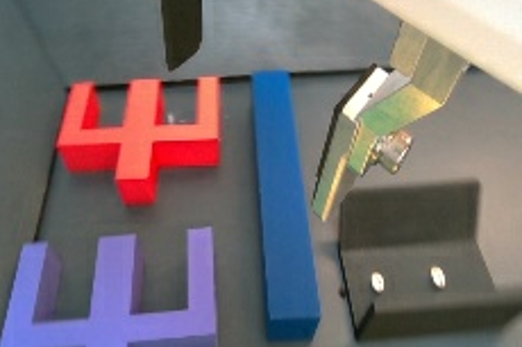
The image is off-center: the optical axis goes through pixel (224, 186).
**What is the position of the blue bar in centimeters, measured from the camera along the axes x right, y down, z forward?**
(5.0, 6.3, 25.5)

